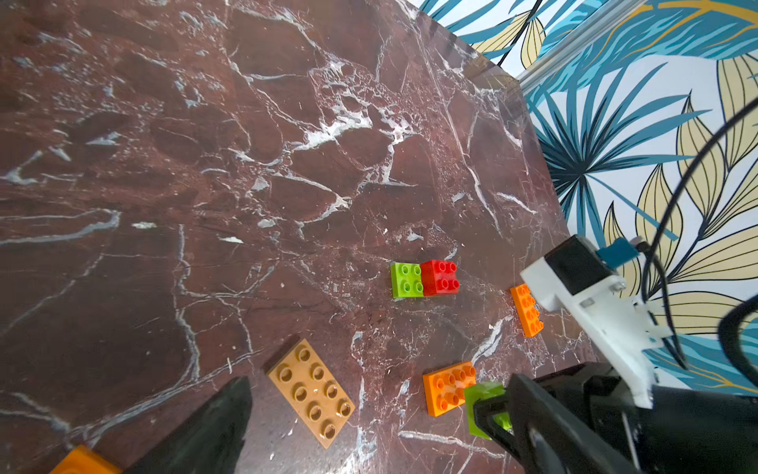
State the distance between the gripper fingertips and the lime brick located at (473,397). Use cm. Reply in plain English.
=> The straight-line distance between the gripper tips and the lime brick located at (473,397) is 16.7cm.
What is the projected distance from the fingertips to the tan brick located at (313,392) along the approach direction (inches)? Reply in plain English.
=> The approach-axis offset between the TCP and the tan brick located at (313,392) is 2.3in.
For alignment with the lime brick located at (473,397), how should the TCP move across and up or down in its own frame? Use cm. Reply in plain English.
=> The alignment correction needed for the lime brick located at (473,397) in the gripper frame is 8.0cm right and 12.4cm down.
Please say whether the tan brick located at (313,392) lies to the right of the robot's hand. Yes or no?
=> No.
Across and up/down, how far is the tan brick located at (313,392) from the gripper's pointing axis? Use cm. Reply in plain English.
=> The in-plane displacement from the gripper axis to the tan brick located at (313,392) amounts to 4.5cm left and 8.8cm down.
